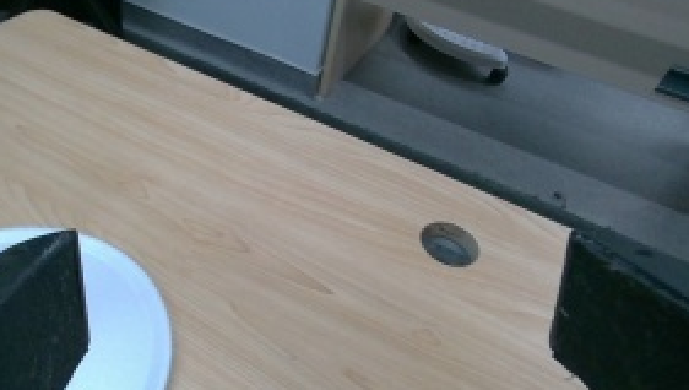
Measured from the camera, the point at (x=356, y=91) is 1759 mm away.
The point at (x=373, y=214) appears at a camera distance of 467 mm.
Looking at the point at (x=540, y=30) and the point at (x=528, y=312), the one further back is the point at (x=540, y=30).
